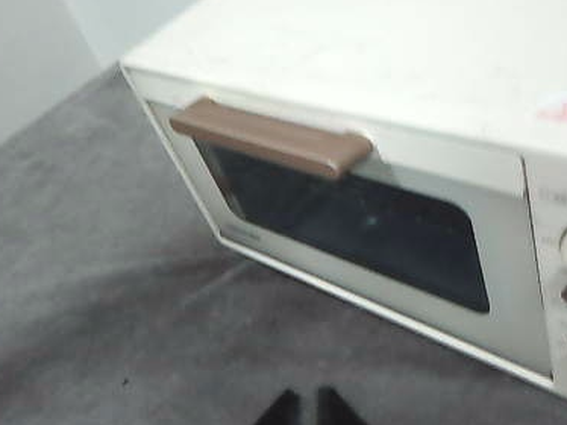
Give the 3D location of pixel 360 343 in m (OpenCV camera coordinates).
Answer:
(0.054, 0.093, 0.479)

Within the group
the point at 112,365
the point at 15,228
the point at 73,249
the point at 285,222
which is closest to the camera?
the point at 285,222

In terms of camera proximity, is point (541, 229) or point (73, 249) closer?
point (541, 229)

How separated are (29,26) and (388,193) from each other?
133.9 cm

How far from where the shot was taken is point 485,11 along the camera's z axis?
35.4cm

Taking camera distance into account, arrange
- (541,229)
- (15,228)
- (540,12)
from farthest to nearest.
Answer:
(15,228)
(540,12)
(541,229)

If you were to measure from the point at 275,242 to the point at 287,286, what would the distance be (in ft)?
0.154

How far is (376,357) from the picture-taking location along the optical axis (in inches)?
18.32

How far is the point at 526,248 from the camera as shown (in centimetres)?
31.0

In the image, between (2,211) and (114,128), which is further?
(114,128)

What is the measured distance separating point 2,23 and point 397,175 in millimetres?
1356

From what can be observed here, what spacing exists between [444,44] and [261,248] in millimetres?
247

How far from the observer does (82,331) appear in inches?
23.16

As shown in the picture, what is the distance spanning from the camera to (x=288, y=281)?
550mm

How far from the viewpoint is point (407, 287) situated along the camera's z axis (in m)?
0.424

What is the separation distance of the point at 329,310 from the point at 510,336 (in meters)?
0.166

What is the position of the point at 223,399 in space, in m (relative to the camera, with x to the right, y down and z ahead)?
(-0.043, 0.133, 0.482)

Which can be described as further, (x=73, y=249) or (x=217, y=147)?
(x=73, y=249)

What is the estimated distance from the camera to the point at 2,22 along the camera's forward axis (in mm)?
1473

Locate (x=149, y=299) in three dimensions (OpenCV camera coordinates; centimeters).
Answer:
(-11.5, 7.5, 58.9)

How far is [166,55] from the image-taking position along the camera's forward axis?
0.450 meters

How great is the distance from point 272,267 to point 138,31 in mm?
959

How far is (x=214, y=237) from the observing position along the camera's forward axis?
0.626 meters
